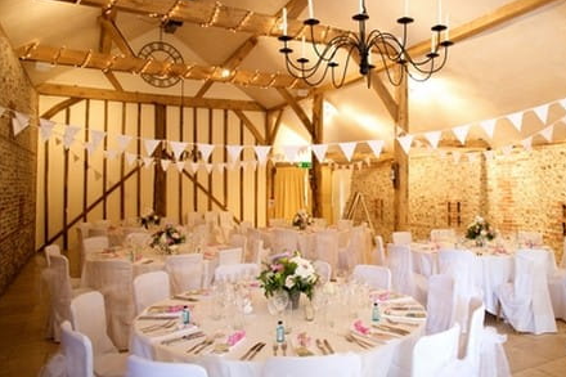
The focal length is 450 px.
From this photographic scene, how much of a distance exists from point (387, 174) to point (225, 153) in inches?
187

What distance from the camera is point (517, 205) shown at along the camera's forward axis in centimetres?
782

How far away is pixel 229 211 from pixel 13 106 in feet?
20.9

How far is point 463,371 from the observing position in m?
2.15

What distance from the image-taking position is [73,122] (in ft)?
37.8

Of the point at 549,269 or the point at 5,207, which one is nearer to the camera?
the point at 549,269

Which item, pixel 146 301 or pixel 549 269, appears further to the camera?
pixel 549 269

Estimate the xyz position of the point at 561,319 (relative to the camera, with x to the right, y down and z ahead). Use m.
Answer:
(3.21, 1.52, 4.93)

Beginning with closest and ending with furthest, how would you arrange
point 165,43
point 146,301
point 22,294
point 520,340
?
point 146,301 < point 520,340 < point 22,294 < point 165,43

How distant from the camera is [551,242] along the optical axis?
715 centimetres

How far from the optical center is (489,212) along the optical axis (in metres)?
8.47

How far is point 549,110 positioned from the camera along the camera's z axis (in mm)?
6334

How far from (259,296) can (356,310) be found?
768mm

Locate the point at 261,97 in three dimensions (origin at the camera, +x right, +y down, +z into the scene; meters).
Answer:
(-0.60, -2.67, 12.98)

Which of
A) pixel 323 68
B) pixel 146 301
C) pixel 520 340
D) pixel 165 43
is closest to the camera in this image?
pixel 146 301

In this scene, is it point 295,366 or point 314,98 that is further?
point 314,98

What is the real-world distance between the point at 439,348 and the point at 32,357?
4.00 meters

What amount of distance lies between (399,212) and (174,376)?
19.4 ft

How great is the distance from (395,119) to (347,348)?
564cm

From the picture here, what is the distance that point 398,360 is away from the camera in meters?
2.46

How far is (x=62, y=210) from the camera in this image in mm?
11470

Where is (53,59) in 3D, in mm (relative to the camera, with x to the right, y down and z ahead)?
(-4009, -2271, 8139)

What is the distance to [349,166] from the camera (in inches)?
473
